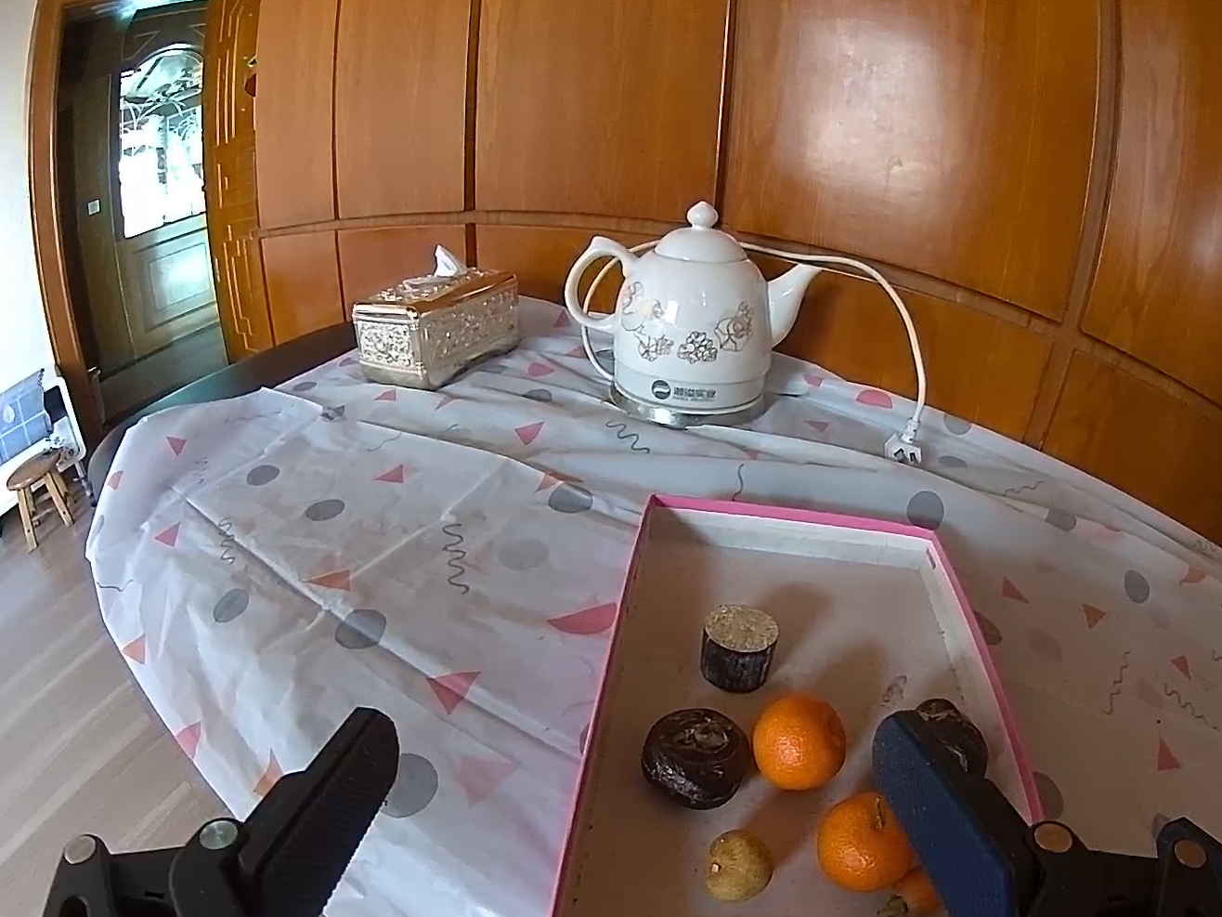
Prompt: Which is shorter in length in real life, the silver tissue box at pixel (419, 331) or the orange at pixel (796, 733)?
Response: The orange.

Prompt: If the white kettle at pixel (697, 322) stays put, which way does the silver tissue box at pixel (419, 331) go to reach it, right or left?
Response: Right.

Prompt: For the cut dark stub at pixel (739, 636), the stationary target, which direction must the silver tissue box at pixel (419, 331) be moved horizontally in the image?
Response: Right.

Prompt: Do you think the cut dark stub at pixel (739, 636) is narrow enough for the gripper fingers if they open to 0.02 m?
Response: Nope.

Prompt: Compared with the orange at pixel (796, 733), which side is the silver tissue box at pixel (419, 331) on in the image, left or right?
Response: Left.

